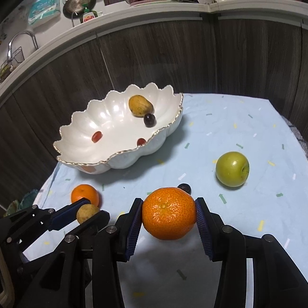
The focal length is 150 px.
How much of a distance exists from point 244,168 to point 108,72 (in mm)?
506

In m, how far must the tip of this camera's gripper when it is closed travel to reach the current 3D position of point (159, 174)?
0.105

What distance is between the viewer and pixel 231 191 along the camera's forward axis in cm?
17.6

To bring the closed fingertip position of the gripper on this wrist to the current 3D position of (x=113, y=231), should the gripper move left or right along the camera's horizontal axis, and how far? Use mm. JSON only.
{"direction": "left", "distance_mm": 38}

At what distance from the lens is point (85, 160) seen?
10.97 inches

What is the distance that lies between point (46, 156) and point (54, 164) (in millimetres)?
60

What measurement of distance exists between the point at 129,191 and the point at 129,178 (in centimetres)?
2.5

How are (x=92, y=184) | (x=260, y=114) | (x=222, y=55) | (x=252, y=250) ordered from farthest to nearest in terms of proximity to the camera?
(x=222, y=55) → (x=260, y=114) → (x=92, y=184) → (x=252, y=250)

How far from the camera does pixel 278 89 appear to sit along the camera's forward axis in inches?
10.76

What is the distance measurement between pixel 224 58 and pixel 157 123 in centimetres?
43.2

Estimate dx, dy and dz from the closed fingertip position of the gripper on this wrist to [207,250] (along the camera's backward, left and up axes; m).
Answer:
(0.059, -0.016, -0.011)

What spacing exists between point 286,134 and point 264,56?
263 millimetres

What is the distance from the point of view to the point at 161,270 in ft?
0.419

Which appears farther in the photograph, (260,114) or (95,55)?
(95,55)

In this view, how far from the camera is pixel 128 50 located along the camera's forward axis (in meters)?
0.410

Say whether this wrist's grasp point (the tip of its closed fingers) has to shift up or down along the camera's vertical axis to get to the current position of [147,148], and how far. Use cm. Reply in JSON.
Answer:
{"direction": "up", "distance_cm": 5.3}

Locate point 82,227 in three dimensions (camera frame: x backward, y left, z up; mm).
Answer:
(-105, 65, -63)

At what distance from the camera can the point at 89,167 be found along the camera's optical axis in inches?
7.73

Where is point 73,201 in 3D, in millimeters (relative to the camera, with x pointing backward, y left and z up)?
(-189, 124, -69)

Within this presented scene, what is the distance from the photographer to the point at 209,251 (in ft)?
0.207

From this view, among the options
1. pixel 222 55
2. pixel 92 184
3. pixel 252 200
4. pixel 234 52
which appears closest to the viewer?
pixel 252 200

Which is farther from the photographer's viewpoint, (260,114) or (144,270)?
(260,114)

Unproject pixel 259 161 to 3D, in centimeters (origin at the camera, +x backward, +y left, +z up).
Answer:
(-19.3, -17.2, -1.0)

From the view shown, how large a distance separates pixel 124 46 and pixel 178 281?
1.965ft

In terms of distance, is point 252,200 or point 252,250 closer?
point 252,250

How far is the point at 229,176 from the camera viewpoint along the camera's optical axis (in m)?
0.163

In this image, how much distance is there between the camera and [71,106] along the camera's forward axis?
18.86 inches
